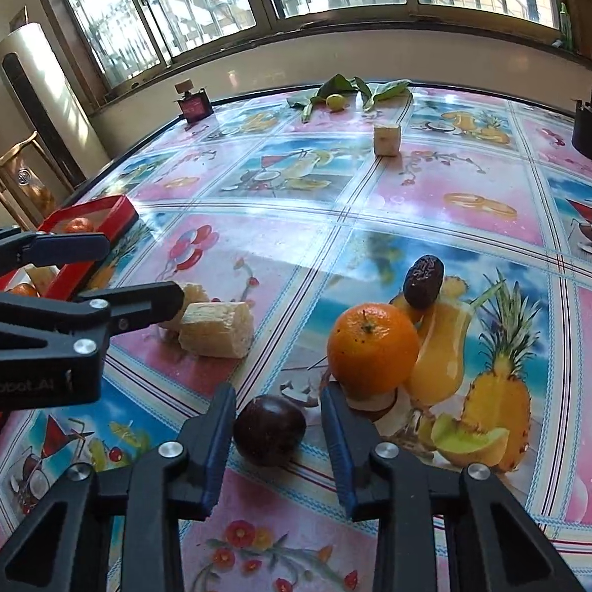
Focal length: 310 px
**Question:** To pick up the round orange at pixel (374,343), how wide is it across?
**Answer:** 3.5 centimeters

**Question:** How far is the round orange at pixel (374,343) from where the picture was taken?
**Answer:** 10.3 centimeters

